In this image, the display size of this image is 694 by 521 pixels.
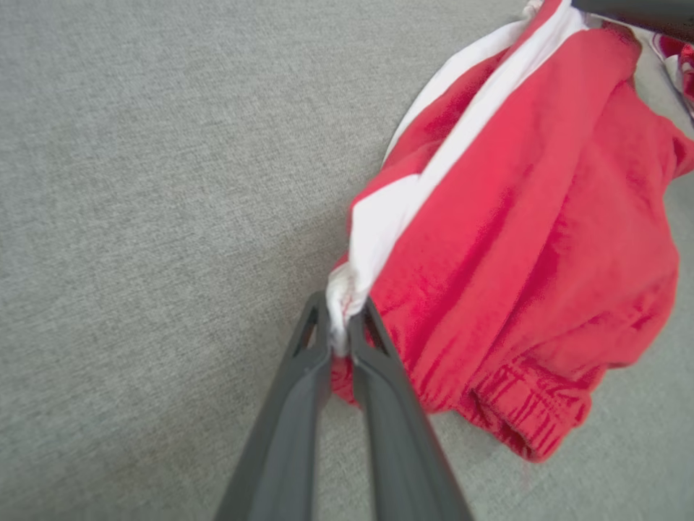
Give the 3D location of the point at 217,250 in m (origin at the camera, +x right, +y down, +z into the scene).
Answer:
(-0.048, -0.004, 0.131)

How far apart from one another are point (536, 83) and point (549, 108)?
2.1cm

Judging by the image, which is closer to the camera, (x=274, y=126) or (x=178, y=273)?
(x=178, y=273)

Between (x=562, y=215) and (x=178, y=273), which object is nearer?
(x=178, y=273)

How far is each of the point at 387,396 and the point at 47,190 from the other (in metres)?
0.132

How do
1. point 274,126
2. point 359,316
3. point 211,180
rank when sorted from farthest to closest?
point 274,126 > point 211,180 > point 359,316

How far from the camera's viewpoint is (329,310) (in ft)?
0.310

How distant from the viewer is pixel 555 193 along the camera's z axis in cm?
14.2

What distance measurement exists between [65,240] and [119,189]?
1.00 inches

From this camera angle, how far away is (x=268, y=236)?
140 millimetres

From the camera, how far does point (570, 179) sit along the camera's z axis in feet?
0.485

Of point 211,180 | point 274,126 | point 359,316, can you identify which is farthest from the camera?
point 274,126

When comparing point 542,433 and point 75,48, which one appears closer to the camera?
point 542,433

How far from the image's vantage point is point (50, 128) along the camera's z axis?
0.420 feet

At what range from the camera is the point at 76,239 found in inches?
4.57

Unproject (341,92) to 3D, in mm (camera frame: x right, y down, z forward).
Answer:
(-3, -88, 187)

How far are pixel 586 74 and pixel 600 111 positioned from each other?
0.021 meters

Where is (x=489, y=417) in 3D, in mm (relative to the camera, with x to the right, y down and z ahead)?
(53, 59, 129)

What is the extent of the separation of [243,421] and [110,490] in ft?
0.133

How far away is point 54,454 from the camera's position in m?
0.093

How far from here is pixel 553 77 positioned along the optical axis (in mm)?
177

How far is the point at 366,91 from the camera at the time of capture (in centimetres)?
19.4

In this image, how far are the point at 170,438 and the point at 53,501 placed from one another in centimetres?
3.2
